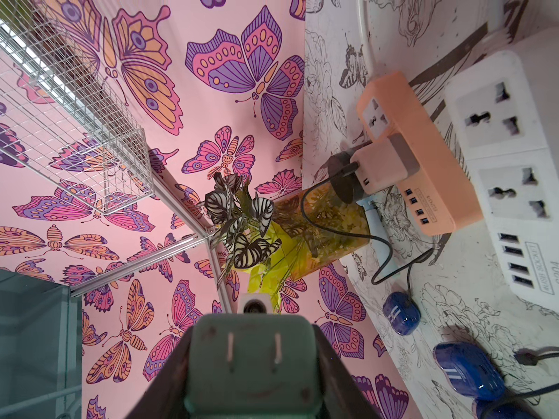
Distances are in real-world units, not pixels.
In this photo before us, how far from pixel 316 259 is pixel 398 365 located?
0.36m

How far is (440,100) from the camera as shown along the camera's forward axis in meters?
0.23

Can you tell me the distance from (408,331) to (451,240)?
0.21 meters

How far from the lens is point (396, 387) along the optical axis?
69.3 centimetres

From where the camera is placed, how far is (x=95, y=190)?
0.53m

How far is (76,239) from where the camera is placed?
25.27 inches

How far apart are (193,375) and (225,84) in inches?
19.21

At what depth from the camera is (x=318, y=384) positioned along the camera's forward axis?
7.7 cm

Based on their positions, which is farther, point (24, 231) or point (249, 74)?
point (24, 231)

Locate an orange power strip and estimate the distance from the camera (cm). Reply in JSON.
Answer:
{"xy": [423, 163], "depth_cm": 23.4}

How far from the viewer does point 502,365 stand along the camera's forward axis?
0.29m

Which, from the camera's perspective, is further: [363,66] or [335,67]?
[335,67]

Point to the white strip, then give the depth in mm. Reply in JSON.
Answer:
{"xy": [522, 163], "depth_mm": 159}

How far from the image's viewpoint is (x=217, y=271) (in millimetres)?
827

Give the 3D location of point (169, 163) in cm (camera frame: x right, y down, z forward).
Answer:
(-27.8, -10.8, 56.3)

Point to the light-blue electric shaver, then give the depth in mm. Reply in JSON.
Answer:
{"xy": [374, 221], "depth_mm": 406}

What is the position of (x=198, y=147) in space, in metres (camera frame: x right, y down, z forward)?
(-0.201, -0.144, 0.558)

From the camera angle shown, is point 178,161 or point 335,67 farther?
point 178,161

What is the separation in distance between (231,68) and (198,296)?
692mm

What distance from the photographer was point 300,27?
43.0 centimetres
